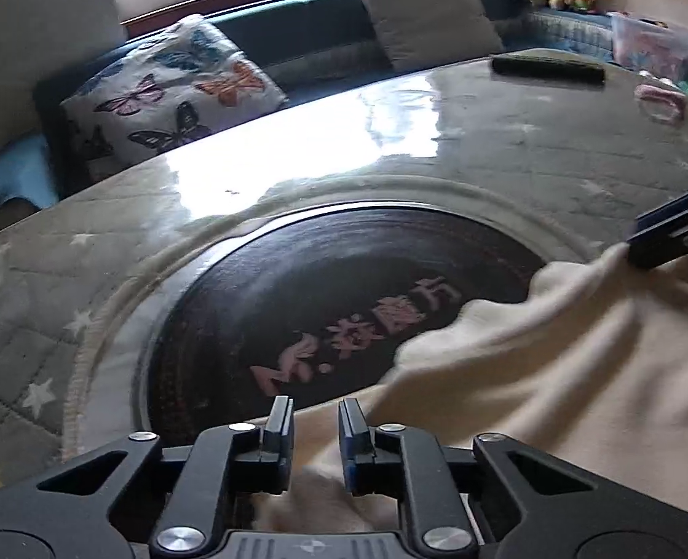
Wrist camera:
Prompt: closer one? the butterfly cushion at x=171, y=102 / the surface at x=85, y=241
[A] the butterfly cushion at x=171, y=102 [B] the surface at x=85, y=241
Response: [B]

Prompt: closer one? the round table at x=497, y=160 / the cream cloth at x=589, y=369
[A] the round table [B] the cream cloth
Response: [B]

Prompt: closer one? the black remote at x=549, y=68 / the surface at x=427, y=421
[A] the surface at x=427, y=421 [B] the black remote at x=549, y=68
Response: [A]

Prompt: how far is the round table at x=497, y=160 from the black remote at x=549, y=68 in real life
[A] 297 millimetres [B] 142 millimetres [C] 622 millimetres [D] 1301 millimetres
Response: [A]

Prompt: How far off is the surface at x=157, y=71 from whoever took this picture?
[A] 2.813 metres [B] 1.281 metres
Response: [B]

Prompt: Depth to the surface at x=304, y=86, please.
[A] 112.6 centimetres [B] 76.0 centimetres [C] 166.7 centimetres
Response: [C]

